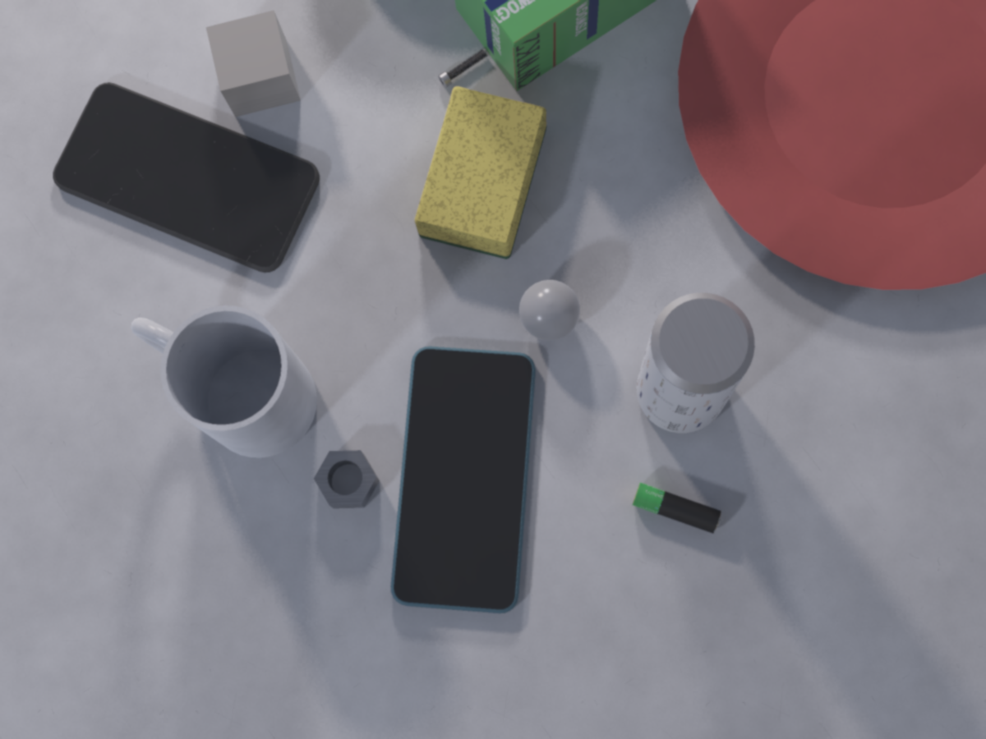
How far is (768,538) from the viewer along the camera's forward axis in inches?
33.60

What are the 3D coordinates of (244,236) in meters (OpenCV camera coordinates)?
(-0.152, -0.081, 0.895)

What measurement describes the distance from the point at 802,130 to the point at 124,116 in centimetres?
42.1

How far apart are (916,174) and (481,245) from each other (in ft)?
0.88

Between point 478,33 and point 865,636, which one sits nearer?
point 865,636

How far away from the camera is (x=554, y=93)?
91.4 cm

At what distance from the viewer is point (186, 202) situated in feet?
2.95

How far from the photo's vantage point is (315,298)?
89.3 cm

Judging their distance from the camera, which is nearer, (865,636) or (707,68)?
(865,636)

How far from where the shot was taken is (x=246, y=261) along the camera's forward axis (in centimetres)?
89.1

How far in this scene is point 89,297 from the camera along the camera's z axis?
899 millimetres

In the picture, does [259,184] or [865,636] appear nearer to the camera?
[865,636]

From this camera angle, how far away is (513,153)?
0.88m

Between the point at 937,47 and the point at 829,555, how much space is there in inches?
12.72

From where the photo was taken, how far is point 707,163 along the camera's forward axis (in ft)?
2.90

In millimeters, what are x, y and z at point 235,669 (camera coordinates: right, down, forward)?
(-150, 175, 850)

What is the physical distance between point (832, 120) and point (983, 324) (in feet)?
0.51
